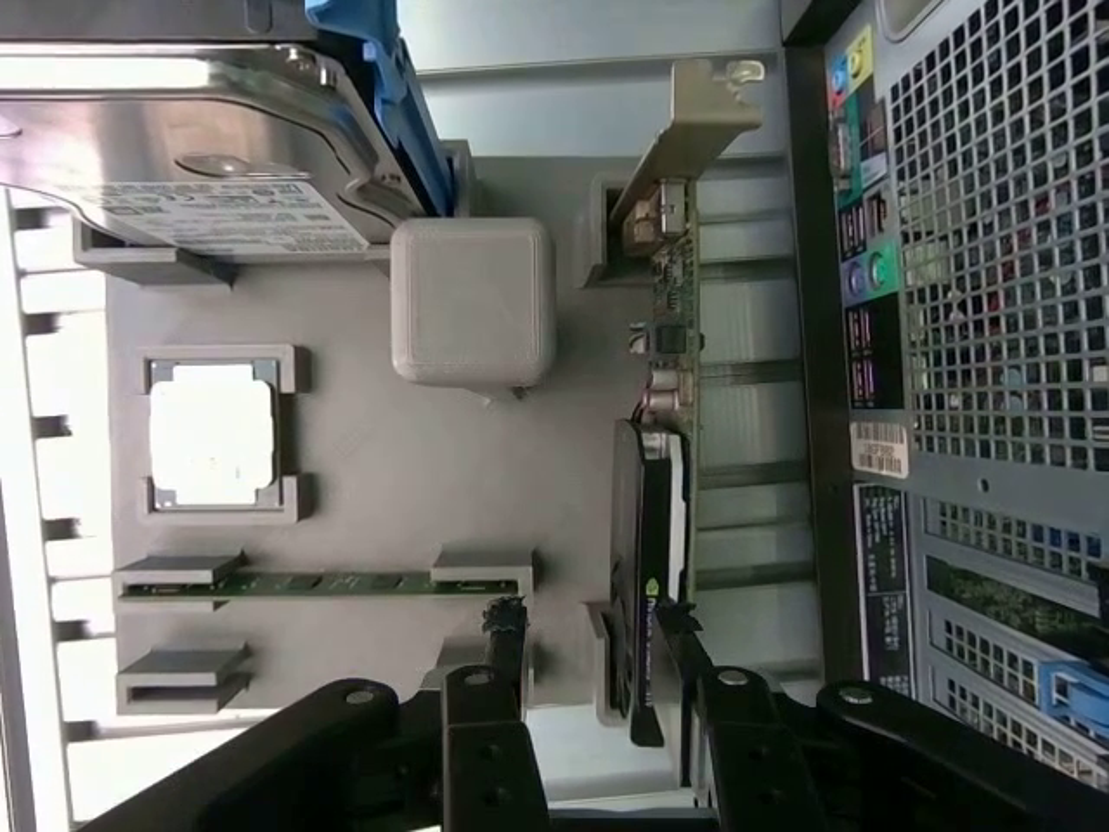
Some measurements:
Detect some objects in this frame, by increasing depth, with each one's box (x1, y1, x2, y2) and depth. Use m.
1. silver hard drive: [0, 45, 425, 263]; 0.141 m
2. silver CPU processor: [140, 345, 303, 525]; 0.240 m
3. green RAM stick: [120, 572, 518, 601]; 0.241 m

